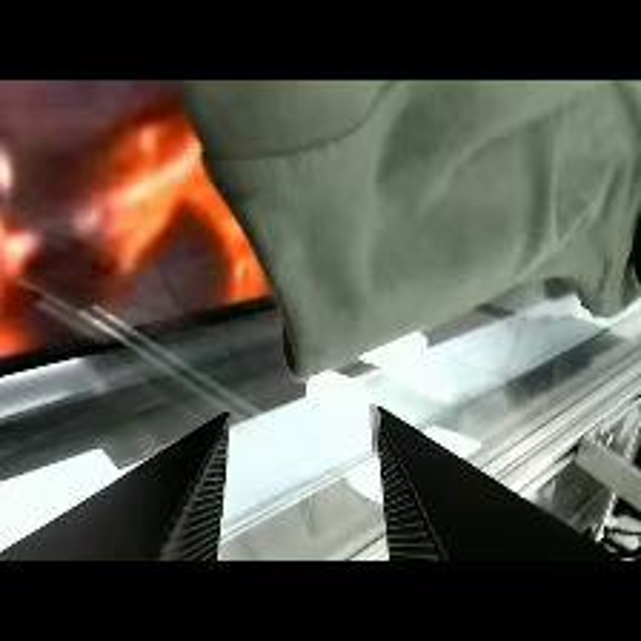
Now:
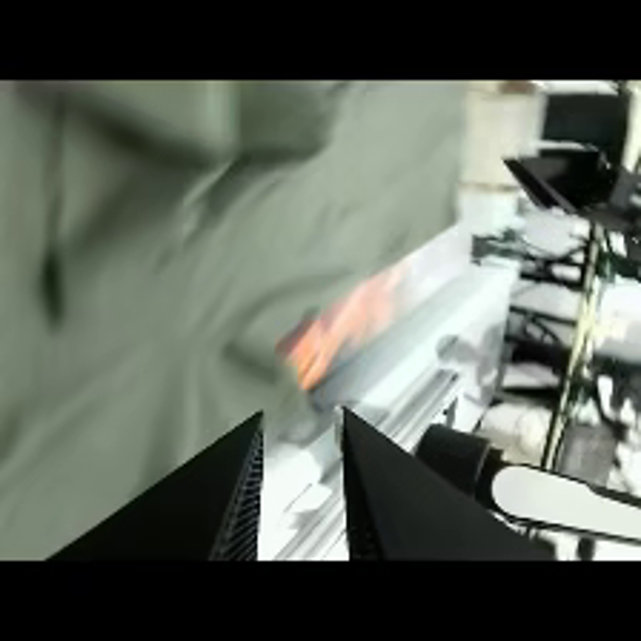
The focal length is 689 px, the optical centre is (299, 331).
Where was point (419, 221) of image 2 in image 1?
out of view
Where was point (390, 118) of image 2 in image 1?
out of view
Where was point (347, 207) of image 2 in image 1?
out of view
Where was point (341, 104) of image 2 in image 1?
out of view
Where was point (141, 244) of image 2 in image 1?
out of view
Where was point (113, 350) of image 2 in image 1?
out of view
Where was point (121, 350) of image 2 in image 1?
out of view
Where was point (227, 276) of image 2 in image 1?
out of view
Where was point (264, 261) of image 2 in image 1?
out of view
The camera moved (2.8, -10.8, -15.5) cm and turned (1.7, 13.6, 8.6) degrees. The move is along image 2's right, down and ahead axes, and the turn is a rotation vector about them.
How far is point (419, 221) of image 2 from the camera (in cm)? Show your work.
In image 1: out of view, so can't triangulate
Depth ≈ 63.7 cm
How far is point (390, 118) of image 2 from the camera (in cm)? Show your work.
In image 1: out of view, so can't triangulate
Depth ≈ 52.4 cm
